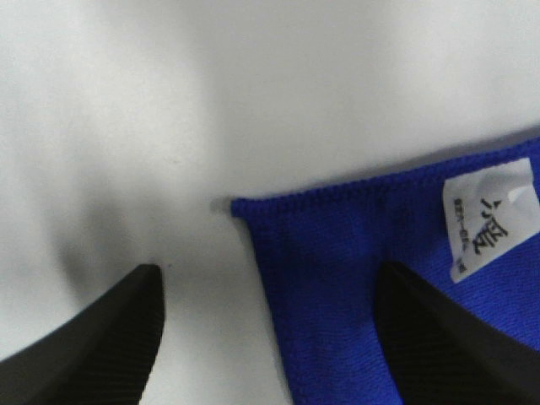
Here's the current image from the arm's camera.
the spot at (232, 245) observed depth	12.4 centimeters.
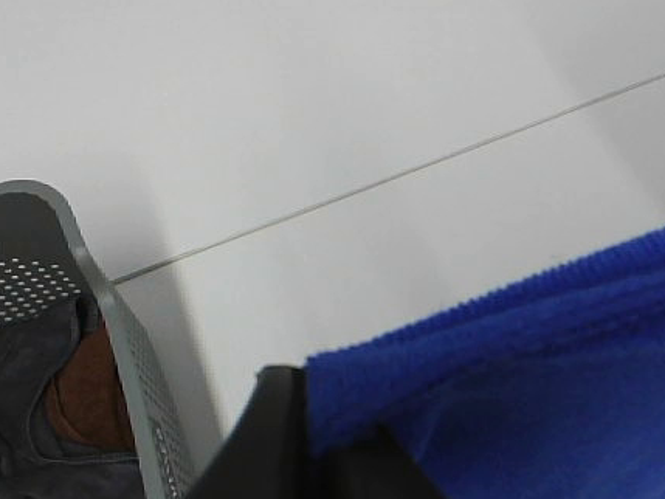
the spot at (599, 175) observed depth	67.2 centimeters.
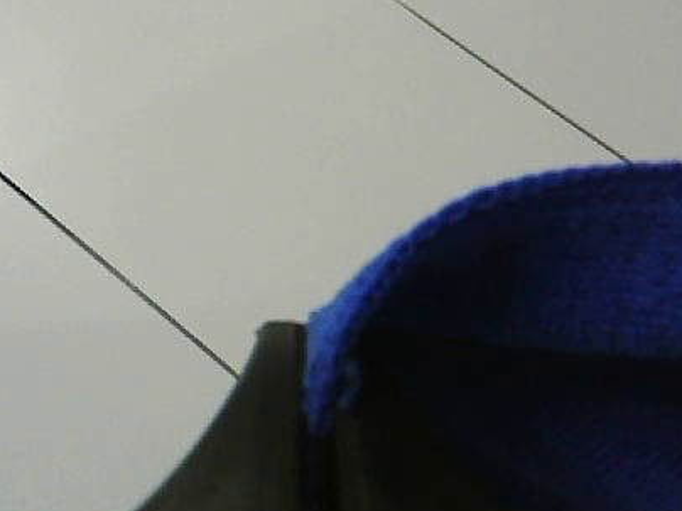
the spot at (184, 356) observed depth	80.7 centimeters.
